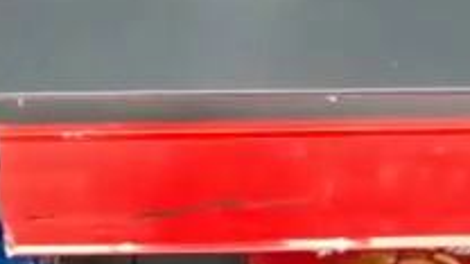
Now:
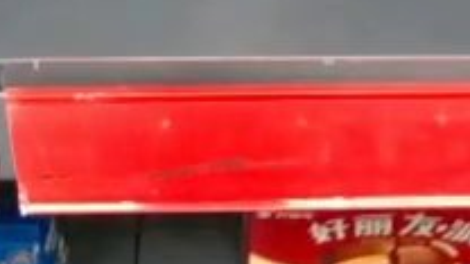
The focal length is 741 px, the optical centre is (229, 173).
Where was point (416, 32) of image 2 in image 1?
[424, 63]
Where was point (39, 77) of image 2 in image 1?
[24, 114]
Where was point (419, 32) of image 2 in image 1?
[426, 63]
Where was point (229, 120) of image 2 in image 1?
[225, 158]
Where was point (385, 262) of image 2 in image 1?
out of view
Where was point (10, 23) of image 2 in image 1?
out of view
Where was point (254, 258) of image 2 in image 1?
out of view
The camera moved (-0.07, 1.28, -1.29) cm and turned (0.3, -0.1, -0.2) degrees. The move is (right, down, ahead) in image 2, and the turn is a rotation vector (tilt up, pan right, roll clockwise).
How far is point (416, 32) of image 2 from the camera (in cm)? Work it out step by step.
Match in image 1: (424, 63)
Lens distortion: small
Corrected for the turn = (424, 63) rotated by (-0.3, 0.1, 0.2) degrees = (426, 68)
Parallax in y = 68 − 32 = 36 px
Pixels from centre = 68 − 173 = -105 px
Depth = (focal length × move down − pixels from centre × move ahead) ÷ parallax = (741 × 1.28 − (-105) × (-1.29)) ÷ 36 = (948.48 − 135.45) ÷ 36 = 813.03 ÷ 36 = 22.6 cm
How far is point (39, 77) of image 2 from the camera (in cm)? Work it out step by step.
Match in image 1: (24, 114)
Lens distortion: small
Corrected for the turn = (24, 114) rotated by (-0.3, 0.1, 0.2) degrees = (26, 117)
Parallax in y = 117 − 77 = 40 px
Pixels from centre = 117 − 173 = -56 px
Depth = (focal length × move down − pixels from centre × move ahead) ÷ parallax = (741 × 1.28 − (-56) × (-1.29)) ÷ 40 = (948.48 − 72.24) ÷ 40 = 876.24 ÷ 40 = 21.9 cm
